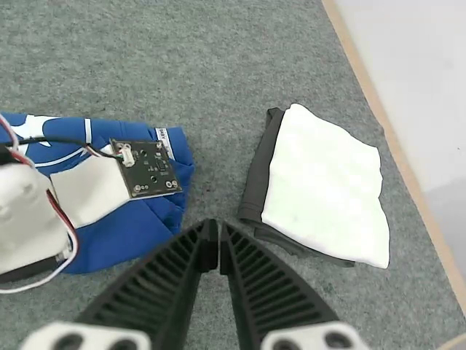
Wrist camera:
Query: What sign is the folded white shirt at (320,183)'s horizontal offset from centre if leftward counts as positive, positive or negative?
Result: negative
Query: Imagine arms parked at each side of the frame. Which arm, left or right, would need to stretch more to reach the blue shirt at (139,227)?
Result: right
